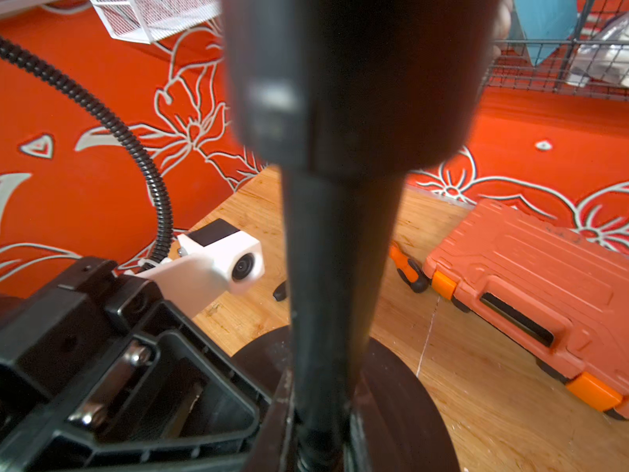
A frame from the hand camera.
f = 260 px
In this image, the depth of the spot at pixel (512, 452) is roughly 0.299 meters.
A string stretched from the spot at pixel (228, 153) to the spot at pixel (512, 452) would measure 0.767 meters.
From the camera's viewpoint, the farther of the spot at pixel (75, 375) and the spot at pixel (13, 271) is the spot at pixel (13, 271).
As for the spot at pixel (187, 452) and the spot at pixel (514, 363), the farther away is the spot at pixel (514, 363).
Looking through the camera, the spot at pixel (228, 153) is about 0.726 meters away.
Seen from the camera, the spot at pixel (587, 370) lies at a depth of 0.290 meters.
Measured point to point, the spot at pixel (187, 452) and the spot at pixel (75, 375) are 0.049 meters apart.
